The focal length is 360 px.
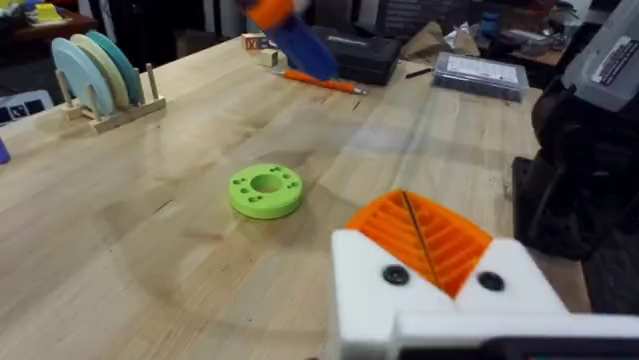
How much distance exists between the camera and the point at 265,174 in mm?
455

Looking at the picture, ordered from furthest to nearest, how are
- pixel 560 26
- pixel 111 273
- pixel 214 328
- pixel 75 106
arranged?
pixel 560 26
pixel 75 106
pixel 111 273
pixel 214 328

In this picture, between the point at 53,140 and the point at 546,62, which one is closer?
the point at 53,140

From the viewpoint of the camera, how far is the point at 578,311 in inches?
13.44

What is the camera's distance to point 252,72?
2.605 ft

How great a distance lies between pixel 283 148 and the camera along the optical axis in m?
0.543

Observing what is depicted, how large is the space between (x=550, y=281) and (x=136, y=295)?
40.2cm

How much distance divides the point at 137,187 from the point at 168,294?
17.4 centimetres

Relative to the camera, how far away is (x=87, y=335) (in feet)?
0.950

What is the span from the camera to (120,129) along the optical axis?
554mm

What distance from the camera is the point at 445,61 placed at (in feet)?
2.913

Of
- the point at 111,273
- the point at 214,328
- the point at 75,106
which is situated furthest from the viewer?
the point at 75,106

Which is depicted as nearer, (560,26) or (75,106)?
(75,106)

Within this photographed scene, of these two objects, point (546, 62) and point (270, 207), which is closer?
point (270, 207)

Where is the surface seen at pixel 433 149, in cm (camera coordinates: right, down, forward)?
(18.6, -5.4, 57.7)

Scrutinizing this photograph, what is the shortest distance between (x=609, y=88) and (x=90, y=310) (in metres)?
0.484

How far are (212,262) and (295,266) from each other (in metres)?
0.082

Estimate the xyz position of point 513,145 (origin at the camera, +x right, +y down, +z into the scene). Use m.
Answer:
(0.332, -0.064, 0.614)

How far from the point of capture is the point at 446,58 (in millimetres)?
905

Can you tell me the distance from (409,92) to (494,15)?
1.270 m

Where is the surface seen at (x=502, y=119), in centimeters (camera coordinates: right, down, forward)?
(35.5, -12.3, 69.5)

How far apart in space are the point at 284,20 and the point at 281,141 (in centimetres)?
22.0

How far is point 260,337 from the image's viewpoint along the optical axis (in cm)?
30.0
